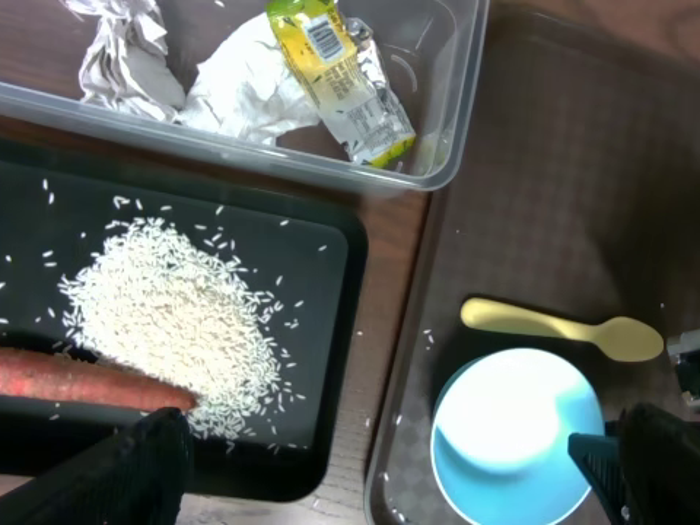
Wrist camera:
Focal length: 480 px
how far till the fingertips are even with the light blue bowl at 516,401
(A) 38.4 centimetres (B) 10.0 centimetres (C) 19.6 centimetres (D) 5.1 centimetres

C

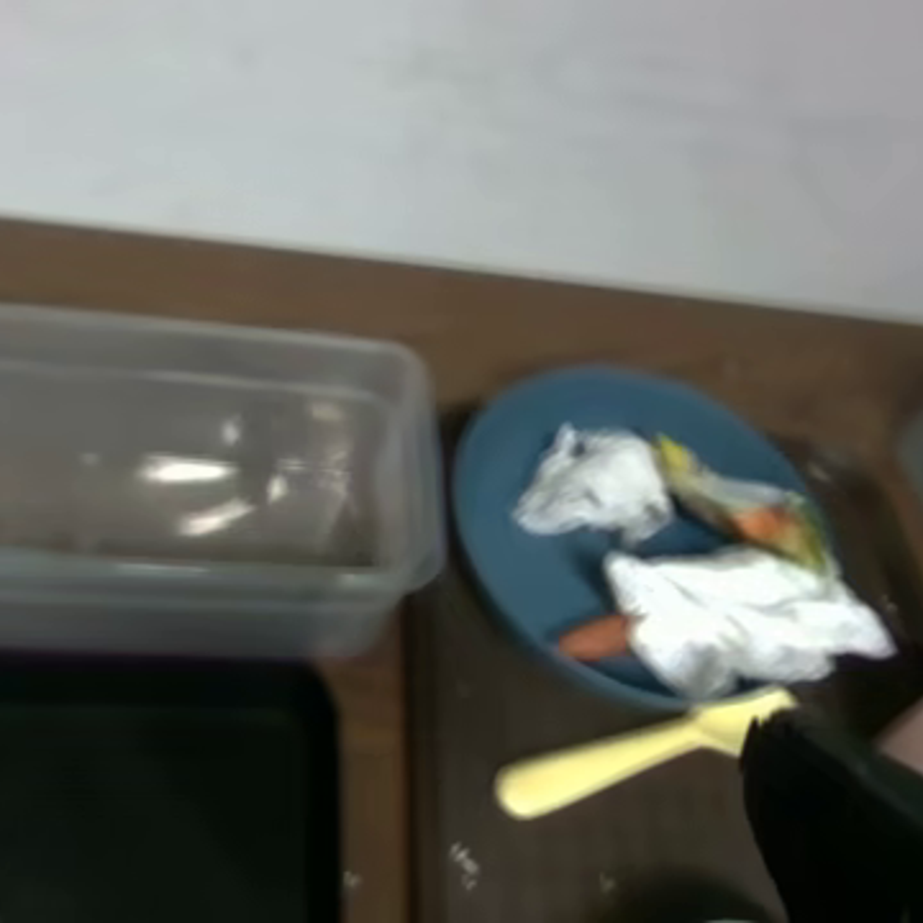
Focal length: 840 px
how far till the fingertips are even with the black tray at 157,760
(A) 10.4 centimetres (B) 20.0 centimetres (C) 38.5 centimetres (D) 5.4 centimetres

B

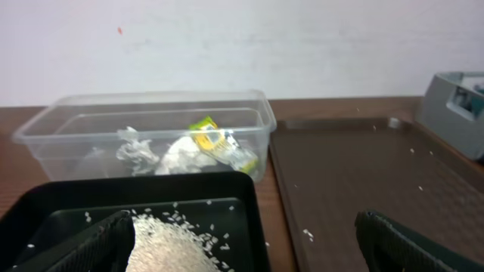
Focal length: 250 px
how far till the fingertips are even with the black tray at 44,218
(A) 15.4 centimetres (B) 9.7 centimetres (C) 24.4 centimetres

A

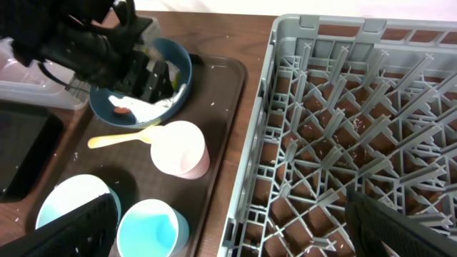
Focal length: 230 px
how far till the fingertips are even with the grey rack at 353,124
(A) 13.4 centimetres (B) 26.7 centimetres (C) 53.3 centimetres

B

